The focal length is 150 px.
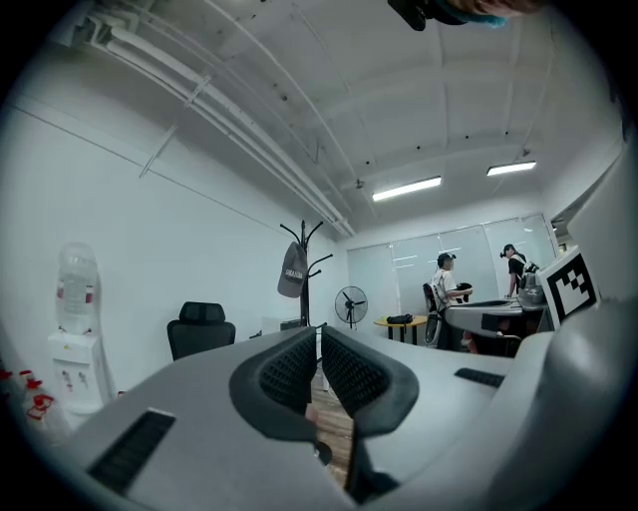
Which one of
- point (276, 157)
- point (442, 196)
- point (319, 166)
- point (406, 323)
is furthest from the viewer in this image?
point (442, 196)

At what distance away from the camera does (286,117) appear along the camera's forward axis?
1.967 meters

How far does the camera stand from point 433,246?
300.7cm

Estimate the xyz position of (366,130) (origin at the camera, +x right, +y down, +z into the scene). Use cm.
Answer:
(88.2, -220.7, 220.8)

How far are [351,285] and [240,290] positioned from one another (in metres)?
2.906

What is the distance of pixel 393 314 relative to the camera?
3110 mm

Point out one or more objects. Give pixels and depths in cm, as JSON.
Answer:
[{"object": "cap", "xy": [294, 268], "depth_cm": 76.1}]

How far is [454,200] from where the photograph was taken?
2890 millimetres

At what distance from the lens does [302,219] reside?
9.679 ft

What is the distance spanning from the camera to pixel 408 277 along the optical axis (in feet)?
10.340

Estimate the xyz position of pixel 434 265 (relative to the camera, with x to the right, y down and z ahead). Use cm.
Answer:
(263.0, 29.2, 290.5)

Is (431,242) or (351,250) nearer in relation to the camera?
(431,242)

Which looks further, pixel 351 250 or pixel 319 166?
pixel 351 250

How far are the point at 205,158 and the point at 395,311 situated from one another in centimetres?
428.1

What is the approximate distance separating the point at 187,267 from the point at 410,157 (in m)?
4.057

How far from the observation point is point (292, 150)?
2.262 metres

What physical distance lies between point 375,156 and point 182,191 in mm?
3312

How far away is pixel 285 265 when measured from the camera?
0.771 metres
